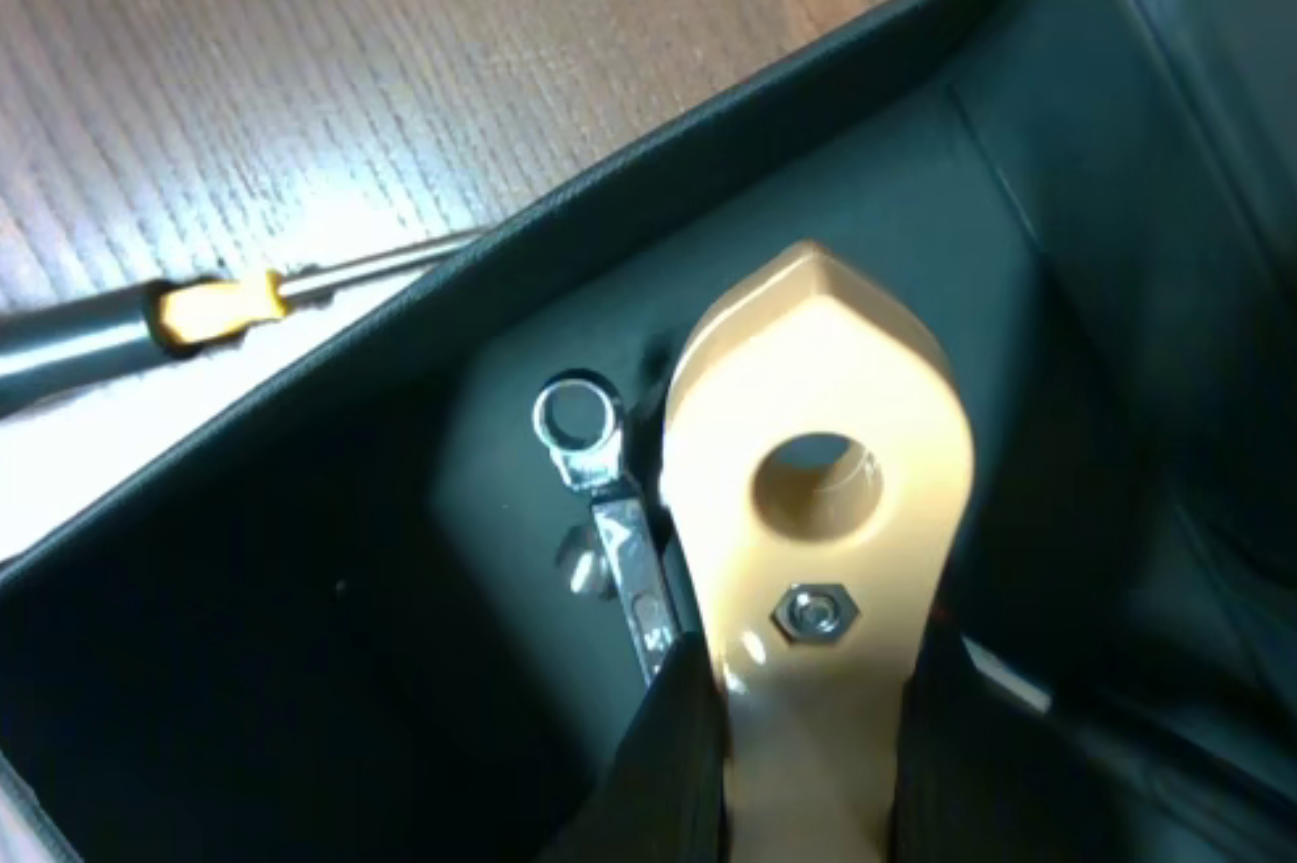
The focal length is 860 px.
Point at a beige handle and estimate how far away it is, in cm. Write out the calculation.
Pixel: (811, 361)
Endpoints: (687, 552), (945, 552)
Span in the image = 945 - 687 = 258 px
Real span ~ 2.2 cm
Depth = focal length * real span / span in the image = 860 * 2.2 / 258 = 7.3 cm
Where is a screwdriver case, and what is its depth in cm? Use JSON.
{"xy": [285, 669], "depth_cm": 17.0}
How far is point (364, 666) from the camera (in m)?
0.189
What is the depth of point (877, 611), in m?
0.074
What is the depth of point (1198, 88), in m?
0.106
